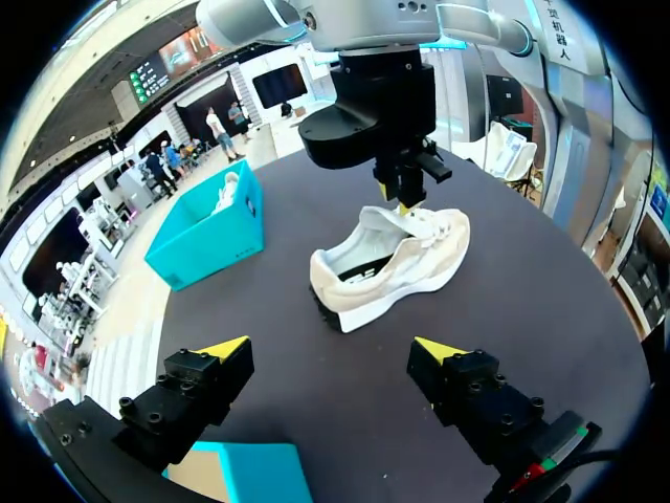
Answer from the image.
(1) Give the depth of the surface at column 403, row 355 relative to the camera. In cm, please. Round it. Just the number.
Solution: 27
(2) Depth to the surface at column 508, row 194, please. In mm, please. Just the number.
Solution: 409
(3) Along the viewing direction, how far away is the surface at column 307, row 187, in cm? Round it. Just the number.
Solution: 67
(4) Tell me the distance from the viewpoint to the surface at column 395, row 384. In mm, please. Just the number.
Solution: 244
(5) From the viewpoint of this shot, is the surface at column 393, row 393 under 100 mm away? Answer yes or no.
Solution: no
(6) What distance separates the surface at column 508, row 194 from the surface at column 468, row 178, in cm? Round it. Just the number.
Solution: 12
